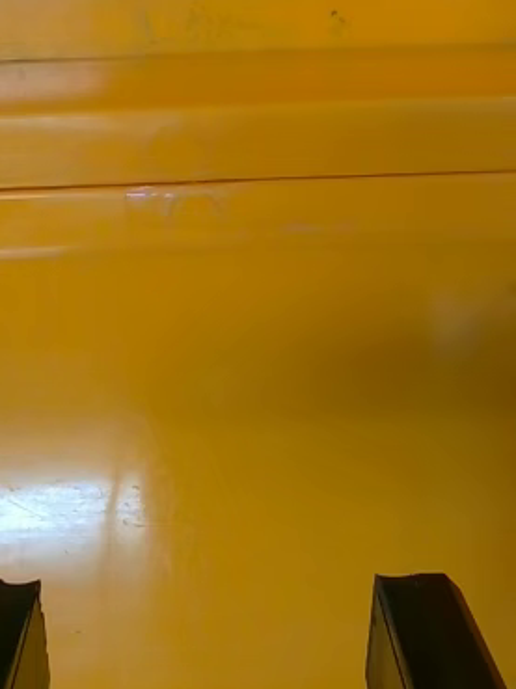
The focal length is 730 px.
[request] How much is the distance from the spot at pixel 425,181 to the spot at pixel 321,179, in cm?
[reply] ~2.1 cm
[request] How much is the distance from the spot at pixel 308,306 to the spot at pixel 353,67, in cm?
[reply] ~7.6 cm
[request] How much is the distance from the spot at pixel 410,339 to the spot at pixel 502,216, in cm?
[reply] ~9.0 cm
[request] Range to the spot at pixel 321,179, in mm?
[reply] ~145 mm
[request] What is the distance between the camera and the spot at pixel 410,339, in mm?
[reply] ~239 mm
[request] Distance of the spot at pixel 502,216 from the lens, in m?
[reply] ~0.152 m
